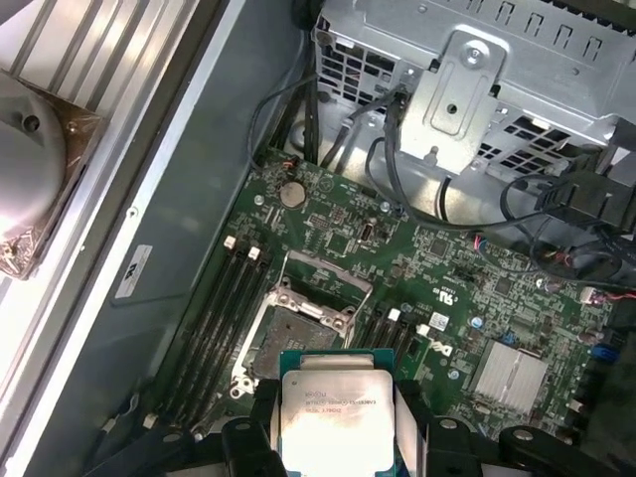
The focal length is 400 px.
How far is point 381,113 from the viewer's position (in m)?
0.326

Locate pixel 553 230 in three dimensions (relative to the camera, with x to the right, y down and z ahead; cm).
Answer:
(19.0, -1.0, 31.3)

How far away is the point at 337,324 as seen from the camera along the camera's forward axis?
302mm

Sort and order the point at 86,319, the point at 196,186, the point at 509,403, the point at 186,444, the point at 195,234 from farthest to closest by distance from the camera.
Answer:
1. the point at 509,403
2. the point at 195,234
3. the point at 196,186
4. the point at 86,319
5. the point at 186,444

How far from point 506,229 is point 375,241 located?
11.0 centimetres

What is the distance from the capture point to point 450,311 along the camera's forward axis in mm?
307

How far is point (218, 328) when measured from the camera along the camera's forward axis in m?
0.310

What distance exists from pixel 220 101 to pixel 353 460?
18.0 cm

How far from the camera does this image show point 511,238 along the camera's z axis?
0.321m

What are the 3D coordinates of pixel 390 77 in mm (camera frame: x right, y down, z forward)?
(50, -112, 265)

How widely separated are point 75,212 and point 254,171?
168 millimetres

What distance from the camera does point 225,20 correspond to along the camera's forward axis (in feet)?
0.564

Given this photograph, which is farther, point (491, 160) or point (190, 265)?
point (491, 160)

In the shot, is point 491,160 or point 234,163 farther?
point 491,160

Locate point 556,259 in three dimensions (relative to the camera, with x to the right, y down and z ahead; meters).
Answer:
(0.186, 0.013, 0.303)

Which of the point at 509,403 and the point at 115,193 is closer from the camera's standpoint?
the point at 115,193

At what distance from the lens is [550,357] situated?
0.993 feet

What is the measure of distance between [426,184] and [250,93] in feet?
0.528

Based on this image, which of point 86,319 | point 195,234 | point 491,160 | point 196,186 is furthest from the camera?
point 491,160

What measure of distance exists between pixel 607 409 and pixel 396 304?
6.37 inches

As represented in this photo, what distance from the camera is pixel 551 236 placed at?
1.031 ft

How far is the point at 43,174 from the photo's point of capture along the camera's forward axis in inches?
12.40

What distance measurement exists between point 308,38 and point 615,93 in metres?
0.214
